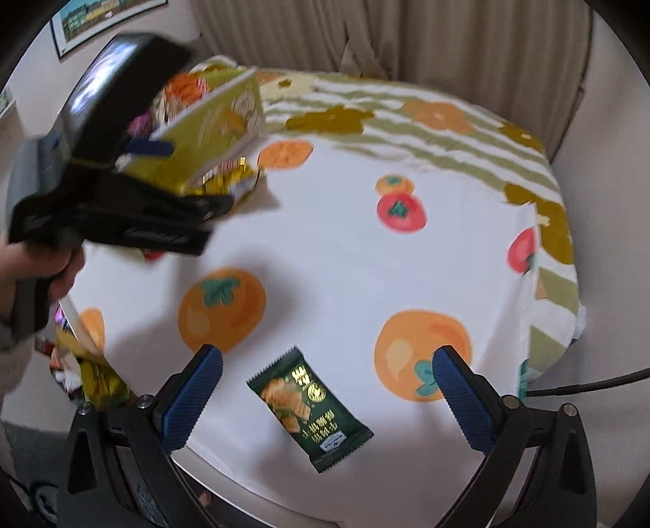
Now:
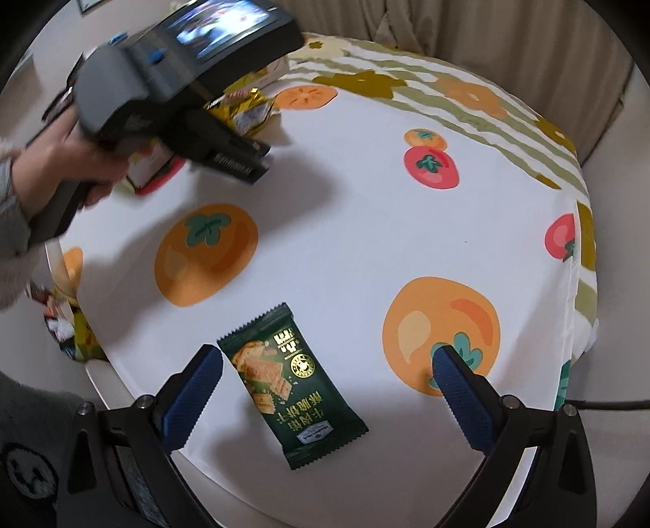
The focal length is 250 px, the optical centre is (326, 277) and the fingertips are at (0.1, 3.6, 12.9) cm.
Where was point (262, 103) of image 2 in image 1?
[252, 173]
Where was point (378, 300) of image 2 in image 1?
[368, 334]
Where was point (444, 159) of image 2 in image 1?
[412, 202]
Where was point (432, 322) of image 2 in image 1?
[413, 346]
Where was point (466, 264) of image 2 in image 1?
[437, 294]
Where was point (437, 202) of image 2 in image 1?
[408, 245]
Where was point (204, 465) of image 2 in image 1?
[248, 481]
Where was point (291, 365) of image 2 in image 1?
[307, 393]
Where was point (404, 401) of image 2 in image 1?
[398, 410]
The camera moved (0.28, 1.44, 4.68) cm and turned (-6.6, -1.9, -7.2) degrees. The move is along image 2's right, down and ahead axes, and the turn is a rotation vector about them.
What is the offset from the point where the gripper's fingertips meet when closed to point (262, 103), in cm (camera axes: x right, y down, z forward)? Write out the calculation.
In image 1: (252, 173)
Lens distortion: too large to triangulate
Depth ≈ 19.0 cm
Right of the camera ≈ -6.1 cm
Down from the camera ≈ -16.6 cm
From the fingertips = (right, down, depth) - fingertips = (-6.1, -16.6, 19.0) - (0.1, 3.6, 12.9) = (-6.2, -20.2, 6.1) cm
Between the fingers? no
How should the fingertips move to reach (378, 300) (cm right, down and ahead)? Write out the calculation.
In image 1: (368, 334)
Lens distortion: too large to triangulate
Depth ≈ 16.1 cm
Right of the camera = (x - centre x) · depth / focal length = (378 - 326) · 16.1 / 250 = 3.3 cm
Down from the camera = (y - centre y) · depth / focal length = (300 - 277) · 16.1 / 250 = 1.5 cm
From the fingertips = (right, down, depth) - fingertips = (3.3, 1.5, 16.1) - (0.1, 3.6, 12.9) = (3.2, -2.1, 3.2) cm
Between the fingers? no
